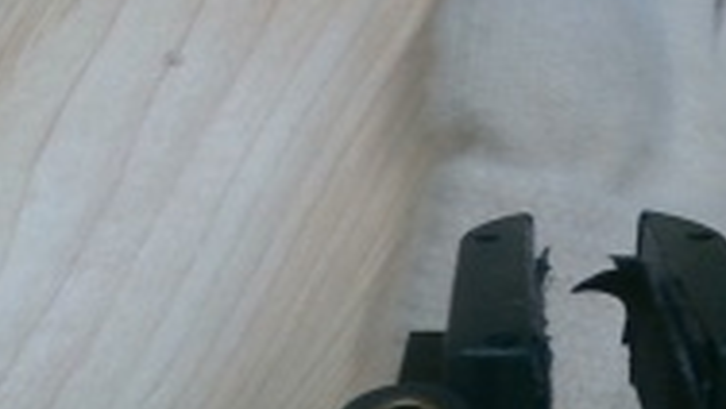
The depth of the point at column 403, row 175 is 8 inches.
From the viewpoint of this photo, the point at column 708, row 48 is 8 inches away.
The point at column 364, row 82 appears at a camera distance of 8 inches.
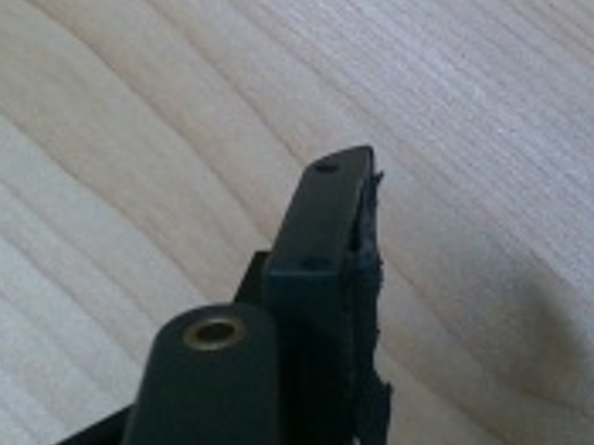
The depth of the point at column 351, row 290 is 3 inches.
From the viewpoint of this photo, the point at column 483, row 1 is 5 inches away.
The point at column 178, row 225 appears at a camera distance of 5 inches.
